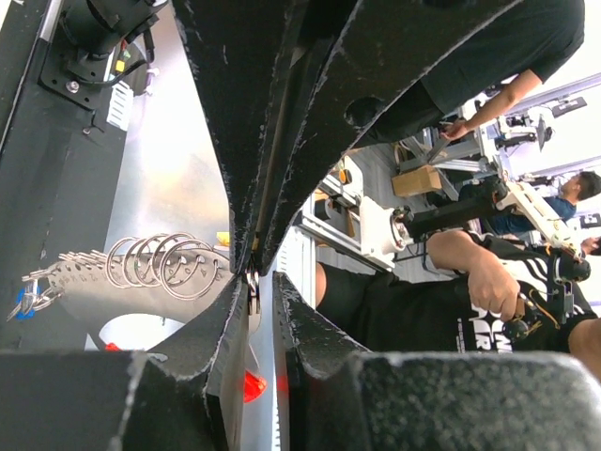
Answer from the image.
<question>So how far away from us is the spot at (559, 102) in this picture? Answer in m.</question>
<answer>Its depth is about 3.813 m.</answer>
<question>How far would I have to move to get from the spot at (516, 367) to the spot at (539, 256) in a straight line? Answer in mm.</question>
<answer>Approximately 1179 mm.</answer>
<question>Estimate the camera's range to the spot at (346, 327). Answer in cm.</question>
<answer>Approximately 104.7 cm.</answer>
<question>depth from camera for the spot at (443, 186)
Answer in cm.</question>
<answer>It's 407.7 cm away.</answer>
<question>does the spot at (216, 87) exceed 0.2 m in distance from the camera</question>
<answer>nope</answer>
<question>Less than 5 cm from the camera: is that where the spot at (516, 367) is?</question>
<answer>yep</answer>
